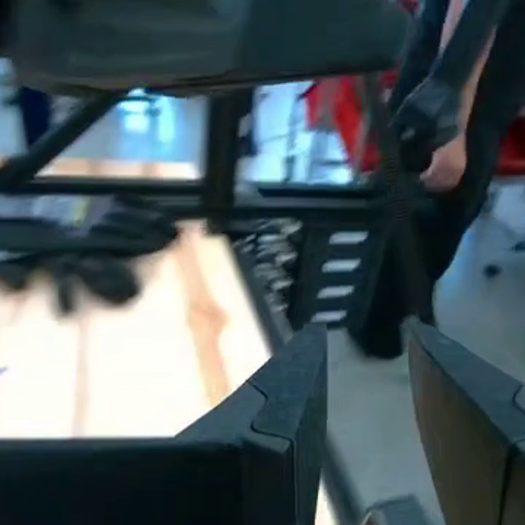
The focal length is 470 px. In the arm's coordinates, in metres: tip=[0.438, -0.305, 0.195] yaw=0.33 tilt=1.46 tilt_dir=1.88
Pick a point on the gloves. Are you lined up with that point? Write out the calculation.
Gloves: pixel (21, 239)
Going straight down, the gripper lands: below the picture
Error right in the picture ≈ -0.264 m
Error up in the picture ≈ 0.288 m
Picture right, in the arm's axes = (cos(yaw), sin(yaw)) = (cos(0.33), sin(0.33)) = (0.946, 0.324)
Picture up, in the arm's axes = (-sin(yaw), cos(yaw)) = (-0.324, 0.946)
Move = error right · picture right + error up · picture up = -0.264 · (0.946, 0.324) + 0.288 · (-0.324, 0.946) = (-0.343, 0.187) m
New position = tip + move = (0.438, -0.305) + (-0.343, 0.187) = (0.095, -0.118) m
Length of the move = √((-0.343)² + 0.187²) = 0.391 m
Lined up (within 0.02 m)? 0.391 ≥ 0.02, so no
